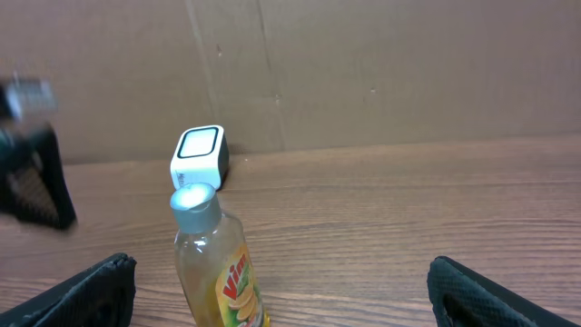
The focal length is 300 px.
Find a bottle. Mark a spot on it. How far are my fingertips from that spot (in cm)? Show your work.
Where the fingertips would meet: pixel (287, 270), depth ≈ 9.5 cm
Bottle: pixel (214, 269), depth ≈ 20.5 cm
Ahead = object depth - fingertip depth = 20.5 - 9.5 = 11.0 cm
Right of the fingertips ≈ -5.1 cm
Down from the fingertips ≈ 4.0 cm
Distance = √(ahead² + right² + down²) = √(11.0² + (-5.1)² + 4.0²) = 12.8 cm
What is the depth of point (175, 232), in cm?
44.5
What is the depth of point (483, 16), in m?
0.48
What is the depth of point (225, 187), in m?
0.55
